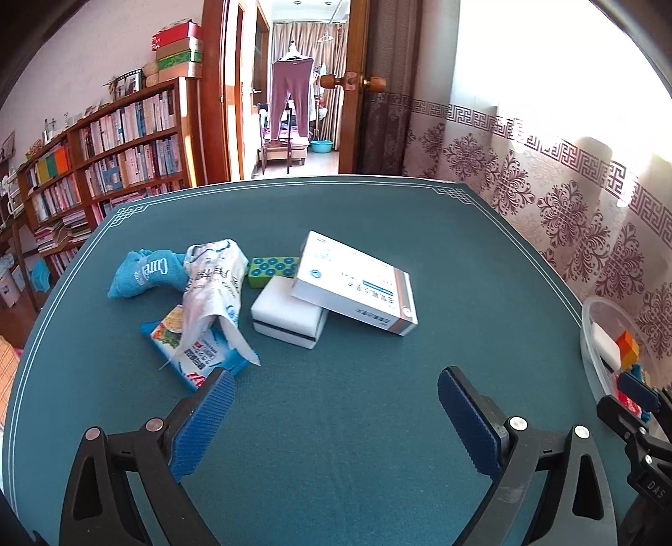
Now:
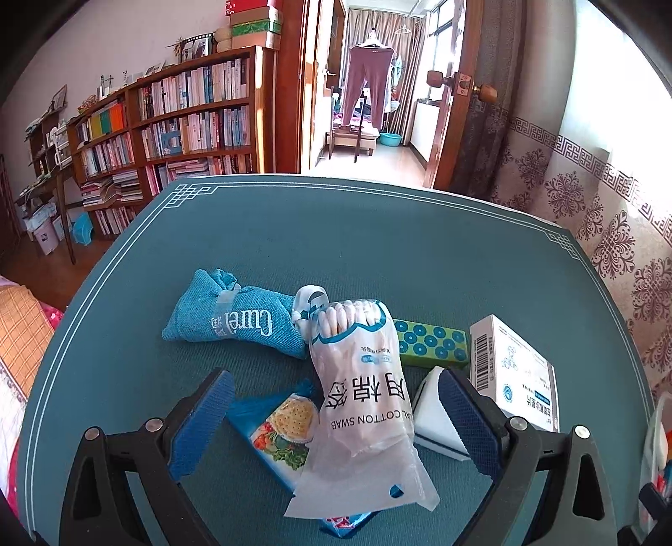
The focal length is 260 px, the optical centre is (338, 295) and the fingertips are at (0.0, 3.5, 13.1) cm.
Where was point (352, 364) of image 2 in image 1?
[199, 267]
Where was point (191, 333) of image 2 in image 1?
[124, 286]
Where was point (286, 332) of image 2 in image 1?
[176, 270]
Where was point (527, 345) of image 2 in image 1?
[358, 252]
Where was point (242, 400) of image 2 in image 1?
[154, 322]
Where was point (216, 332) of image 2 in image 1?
[138, 282]
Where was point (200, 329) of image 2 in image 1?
[128, 282]
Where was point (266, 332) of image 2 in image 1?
[164, 272]
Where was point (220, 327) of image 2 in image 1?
[140, 277]
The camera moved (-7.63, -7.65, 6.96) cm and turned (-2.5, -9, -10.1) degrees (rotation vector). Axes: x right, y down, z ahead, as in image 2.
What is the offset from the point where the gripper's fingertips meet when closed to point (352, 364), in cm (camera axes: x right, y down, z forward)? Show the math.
Same point in image 1: (199, 267)
Lens distortion: too large to triangulate
Depth by eye: about 11.7 cm
Right of the camera = (x - centre x) * depth / focal length = (352 - 338) * 11.7 / 260 = 0.6 cm
Down from the camera = (y - centre y) * depth / focal length = (364 - 295) * 11.7 / 260 = 3.1 cm
Offset = (right, down, depth) - fingertips = (0.6, 3.1, 11.7) - (0.0, 3.5, 13.1) = (0.6, -0.4, -1.4) cm
If I closed now, would that point be between the fingertips? yes
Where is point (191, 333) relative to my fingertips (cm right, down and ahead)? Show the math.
Same point in image 1: (124, 286)
Lens distortion: too large to triangulate
Depth by eye: about 15.1 cm
Right of the camera: about -9.7 cm
Down from the camera: about 2.5 cm
Offset = (right, down, depth) - fingertips = (-9.7, 2.5, 15.1) - (0.0, 3.5, 13.1) = (-9.7, -1.0, 2.0) cm
If I closed now, would that point be between the fingertips? no
